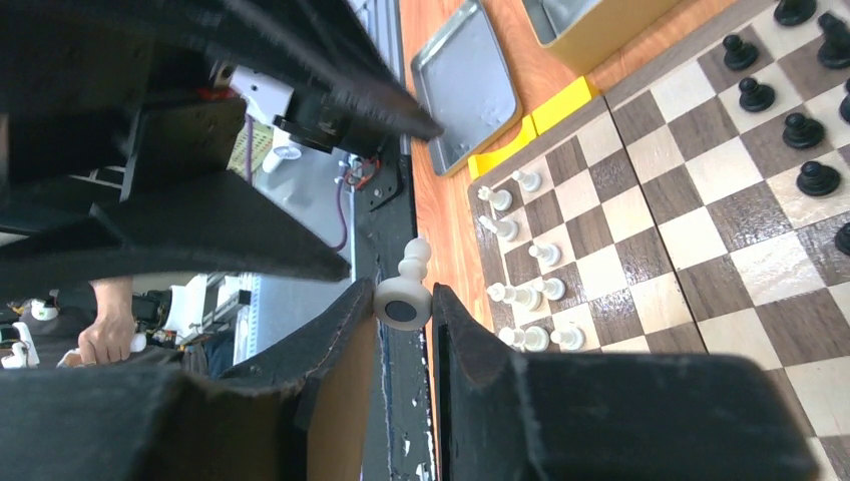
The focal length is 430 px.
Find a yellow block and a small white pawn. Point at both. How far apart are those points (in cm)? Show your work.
Yellow block: at (579, 92), depth ≈ 33.3 cm
Small white pawn: at (500, 197), depth ≈ 36.3 cm
Offset across the image ≈ 9.7 cm
Depth offset = 36.3 - 33.3 = 3.0 cm
Straight-line distance = √(offset across the image² + depth offset²) = √(9.7² + 3.0²) = 10.2 cm
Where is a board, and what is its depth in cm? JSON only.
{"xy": [733, 253], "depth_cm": 23.2}
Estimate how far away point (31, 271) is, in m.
0.135
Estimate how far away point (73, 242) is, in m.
0.144
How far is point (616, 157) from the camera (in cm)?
29.6
